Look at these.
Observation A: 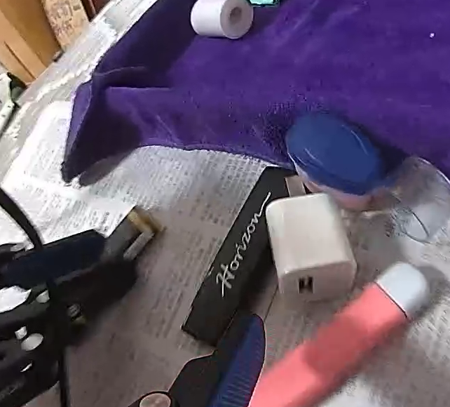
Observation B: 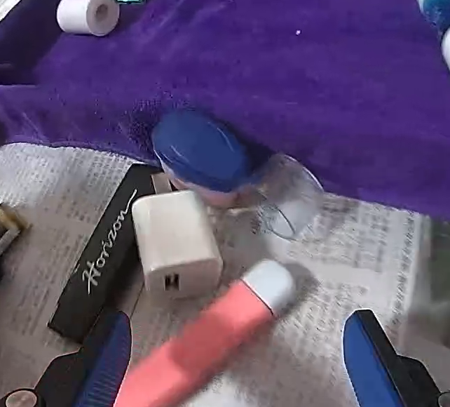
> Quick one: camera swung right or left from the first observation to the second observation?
right
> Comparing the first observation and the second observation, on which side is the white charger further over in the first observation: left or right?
right
